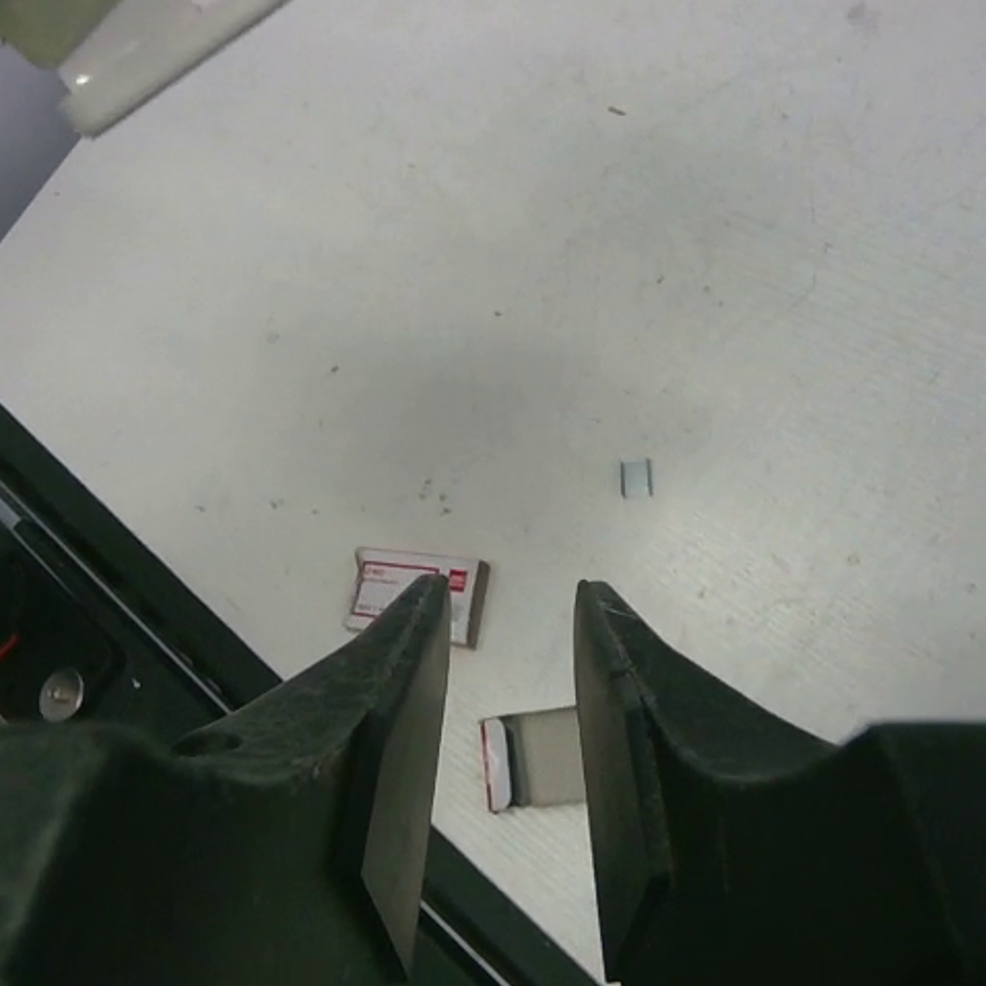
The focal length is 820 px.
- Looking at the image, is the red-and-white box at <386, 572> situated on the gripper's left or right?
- Confirmed: left.
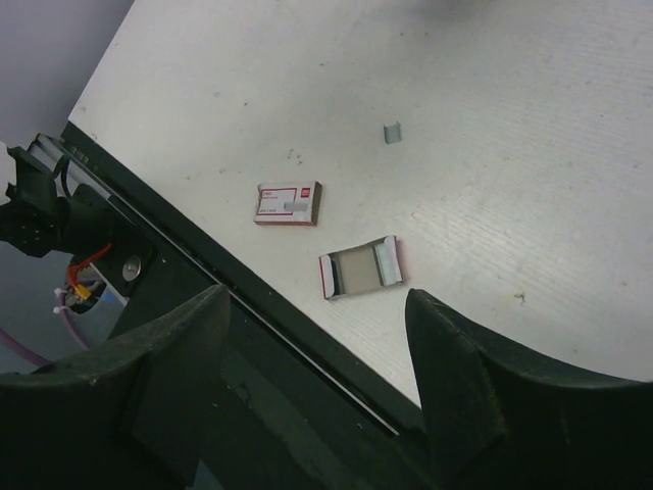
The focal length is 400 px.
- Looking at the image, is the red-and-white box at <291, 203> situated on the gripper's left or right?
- Confirmed: left.
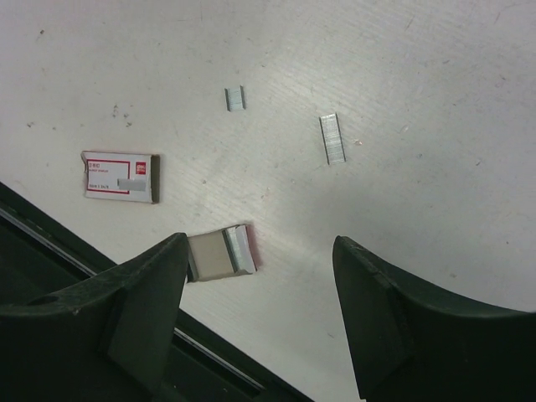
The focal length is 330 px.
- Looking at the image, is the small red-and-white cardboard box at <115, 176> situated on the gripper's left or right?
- Confirmed: left.
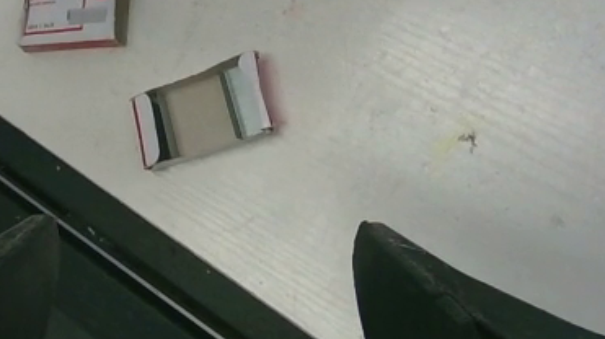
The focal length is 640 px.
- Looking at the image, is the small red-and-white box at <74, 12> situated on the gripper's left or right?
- Confirmed: left.
